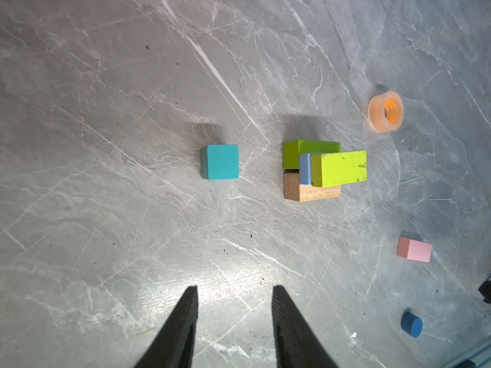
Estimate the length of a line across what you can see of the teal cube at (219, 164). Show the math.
Real size ≈ 3.0 cm
Edge pixels: (219, 145), (219, 179)
Apparent size = 179 − 145 = 34 px
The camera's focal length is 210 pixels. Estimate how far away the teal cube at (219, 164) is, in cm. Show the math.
Distance = focal length × real size ÷ apparent size = 210 × 3.0 ÷ 34 = 18.5 cm
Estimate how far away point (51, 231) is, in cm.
16.9
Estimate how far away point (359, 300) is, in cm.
30.3
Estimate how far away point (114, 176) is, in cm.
18.4
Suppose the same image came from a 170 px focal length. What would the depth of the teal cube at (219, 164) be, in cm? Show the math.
Distance = focal length × real size ÷ apparent size = 170 × 3.0 ÷ 34 = 15.0 cm
